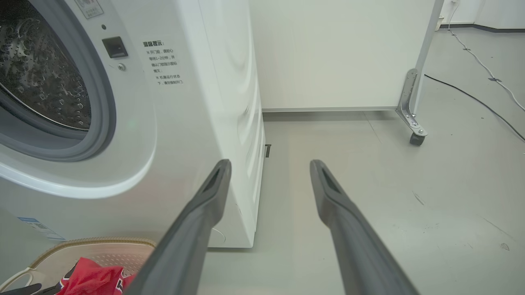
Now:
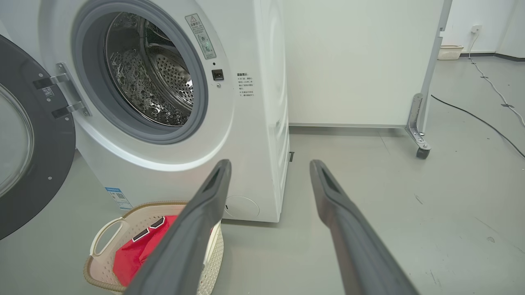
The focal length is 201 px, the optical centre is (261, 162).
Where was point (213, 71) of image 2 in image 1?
[106, 41]
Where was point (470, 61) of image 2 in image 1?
[450, 32]
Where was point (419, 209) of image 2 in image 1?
[420, 213]
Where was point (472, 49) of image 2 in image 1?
[452, 20]
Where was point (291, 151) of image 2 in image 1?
[267, 144]
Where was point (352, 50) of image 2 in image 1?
[334, 14]
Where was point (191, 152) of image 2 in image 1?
[112, 171]
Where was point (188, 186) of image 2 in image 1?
[120, 215]
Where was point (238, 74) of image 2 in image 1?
[145, 44]
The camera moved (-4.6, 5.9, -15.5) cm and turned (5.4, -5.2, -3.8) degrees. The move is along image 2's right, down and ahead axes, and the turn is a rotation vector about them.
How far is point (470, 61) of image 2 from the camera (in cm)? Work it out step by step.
Same point in image 1: (450, 32)
Lens distortion: too large to triangulate
Depth ≈ 203.0 cm
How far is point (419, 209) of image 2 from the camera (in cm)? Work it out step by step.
Same point in image 1: (420, 213)
Lens distortion: too large to triangulate
Depth ≈ 59.9 cm
